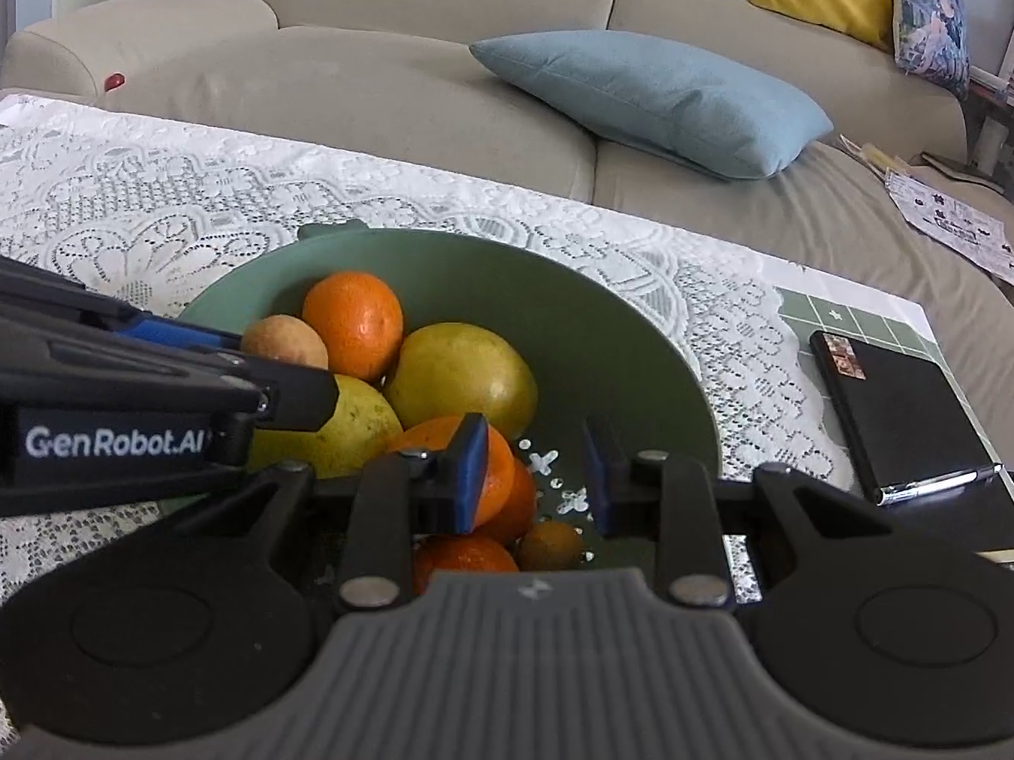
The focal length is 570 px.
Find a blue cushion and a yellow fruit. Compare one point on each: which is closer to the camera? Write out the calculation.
Blue cushion: pixel (671, 100), depth ≈ 63.1 cm
Yellow fruit: pixel (451, 367), depth ≈ 22.1 cm
Comparison: 22.1 < 63.1
Answer: yellow fruit
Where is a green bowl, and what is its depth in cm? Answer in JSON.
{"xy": [592, 354], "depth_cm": 24.7}
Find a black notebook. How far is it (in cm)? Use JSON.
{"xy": [913, 441], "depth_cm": 30.9}
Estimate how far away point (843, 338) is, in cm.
40.0
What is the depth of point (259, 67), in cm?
69.2
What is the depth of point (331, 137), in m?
0.559
